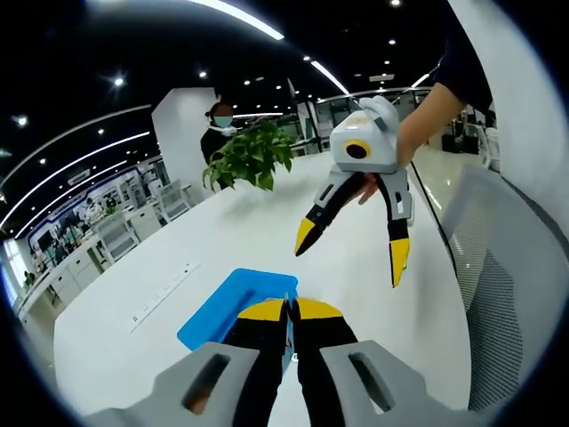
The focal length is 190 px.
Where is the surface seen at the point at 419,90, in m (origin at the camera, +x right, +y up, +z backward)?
(4.223, 3.999, -3.940)

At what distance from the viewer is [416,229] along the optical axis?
35.3 cm

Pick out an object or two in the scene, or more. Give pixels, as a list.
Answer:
- person (218, 124)

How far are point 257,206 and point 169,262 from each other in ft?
1.359

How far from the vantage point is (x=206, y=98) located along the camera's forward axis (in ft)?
9.598

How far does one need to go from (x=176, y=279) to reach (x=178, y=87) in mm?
3850

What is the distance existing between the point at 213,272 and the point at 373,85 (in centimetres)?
647.4

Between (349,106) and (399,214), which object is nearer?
(399,214)

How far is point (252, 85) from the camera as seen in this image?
12.191ft

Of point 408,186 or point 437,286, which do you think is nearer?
point 408,186

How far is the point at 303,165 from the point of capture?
140.2 centimetres

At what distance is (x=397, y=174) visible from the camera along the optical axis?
0.616 ft

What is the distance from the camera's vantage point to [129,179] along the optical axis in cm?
389.6

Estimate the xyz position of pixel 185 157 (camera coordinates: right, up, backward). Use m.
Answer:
(-1.781, 0.987, -2.791)

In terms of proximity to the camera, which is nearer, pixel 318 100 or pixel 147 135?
pixel 147 135

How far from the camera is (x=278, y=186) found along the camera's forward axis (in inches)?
38.96

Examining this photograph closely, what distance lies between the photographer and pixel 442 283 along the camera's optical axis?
20.8 centimetres

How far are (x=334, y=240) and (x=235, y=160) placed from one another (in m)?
0.482
